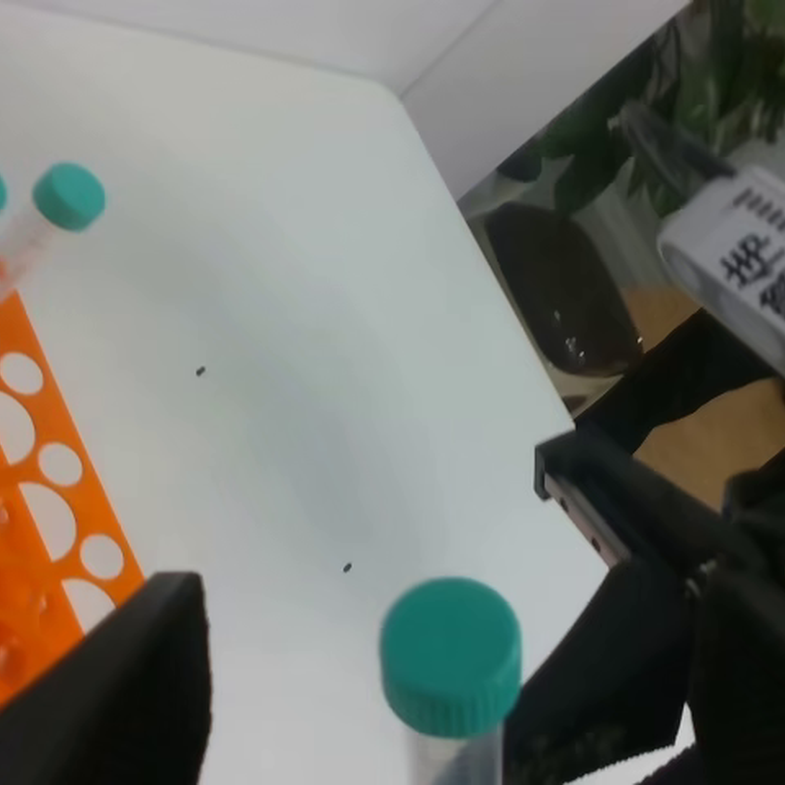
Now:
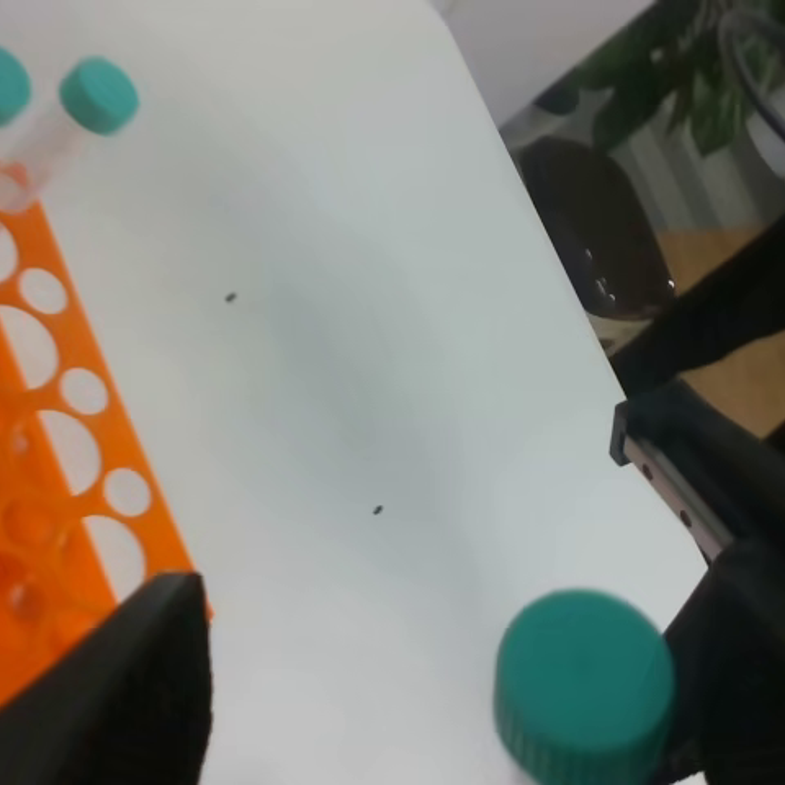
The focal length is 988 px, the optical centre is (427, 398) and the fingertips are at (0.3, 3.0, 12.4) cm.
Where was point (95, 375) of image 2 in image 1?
[71, 449]
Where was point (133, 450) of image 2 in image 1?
[107, 517]
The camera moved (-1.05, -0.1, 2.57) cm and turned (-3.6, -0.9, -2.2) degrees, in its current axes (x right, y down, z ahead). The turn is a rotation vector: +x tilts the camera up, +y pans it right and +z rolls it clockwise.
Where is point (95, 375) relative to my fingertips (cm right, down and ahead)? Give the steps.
Match in image 1: (71, 449)
Lens distortion: small
Without the rotation = (71, 449) rotated by (3.6, 0.9, 2.2) degrees = (88, 373)
Parallax in x = 88 - 95 = -7 px, too small to triangulate
Depth by eye: about 35.5 cm
Right of the camera = (x - centre x) * depth / focal length = (95 - 427) * 35.5 / 988 = -11.9 cm
Down from the camera = (y - centre y) * depth / focal length = (375 - 398) * 35.5 / 988 = -0.8 cm
Offset = (right, down, depth) - fingertips = (-11.9, -0.8, 35.5) - (0.3, 3.0, 12.4) = (-12.2, -3.8, 23.1) cm
Between the fingers? no
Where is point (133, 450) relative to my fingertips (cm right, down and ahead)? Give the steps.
Match in image 1: (107, 517)
Lens distortion: small, but the point shifts too little to triangulate reliably
Depth by eye: about 35.1 cm
Right of the camera = (x - centre x) * depth / focal length = (133 - 427) * 35.1 / 988 = -10.4 cm
Down from the camera = (y - centre y) * depth / focal length = (450 - 398) * 35.1 / 988 = 1.8 cm
Offset = (right, down, depth) - fingertips = (-10.4, 1.8, 35.1) - (0.3, 3.0, 12.4) = (-10.7, -1.2, 22.7) cm
Between the fingers? no
